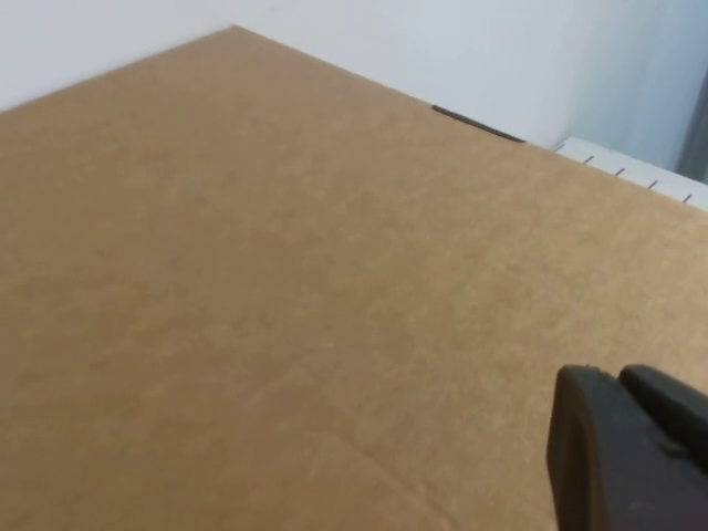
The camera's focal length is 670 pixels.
hey which is further back, the surface at x=493, y=204 or the surface at x=522, y=319
Answer in a sentence.
When the surface at x=493, y=204 and the surface at x=522, y=319 are compared by camera distance, the farther is the surface at x=493, y=204.
hey which is further back, the surface at x=586, y=454 or the surface at x=693, y=37
Answer in a sentence.
When the surface at x=586, y=454 and the surface at x=693, y=37 are compared by camera distance, the farther is the surface at x=693, y=37.
hey which is further back, the surface at x=209, y=200 or the surface at x=485, y=310
Answer in a sentence.
When the surface at x=209, y=200 and the surface at x=485, y=310 are compared by camera distance, the farther is the surface at x=209, y=200.
